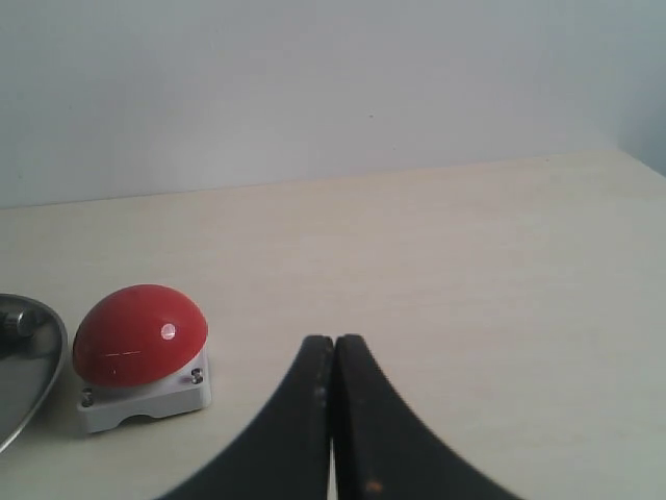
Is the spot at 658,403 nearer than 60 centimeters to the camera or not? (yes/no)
yes

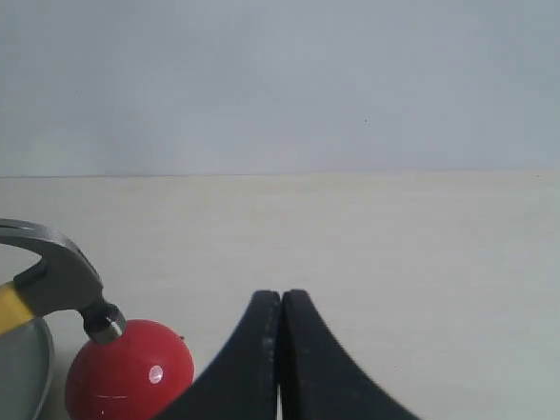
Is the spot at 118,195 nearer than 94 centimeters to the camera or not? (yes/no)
yes

